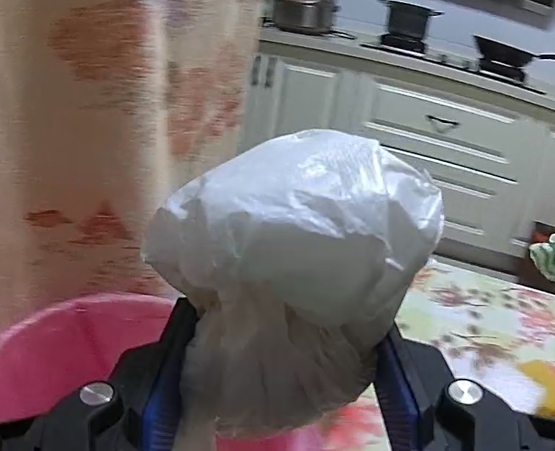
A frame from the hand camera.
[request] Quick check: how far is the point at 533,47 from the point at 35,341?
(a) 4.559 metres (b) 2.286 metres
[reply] (b) 2.286 metres
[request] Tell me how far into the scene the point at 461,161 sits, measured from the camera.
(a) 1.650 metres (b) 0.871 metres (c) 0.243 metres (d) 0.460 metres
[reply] (a) 1.650 metres
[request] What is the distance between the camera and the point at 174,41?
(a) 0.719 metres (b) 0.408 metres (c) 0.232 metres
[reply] (b) 0.408 metres
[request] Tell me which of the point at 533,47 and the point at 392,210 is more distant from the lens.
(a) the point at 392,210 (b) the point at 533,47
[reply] (b) the point at 533,47
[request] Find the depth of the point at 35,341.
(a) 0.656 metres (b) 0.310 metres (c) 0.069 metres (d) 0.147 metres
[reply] (b) 0.310 metres
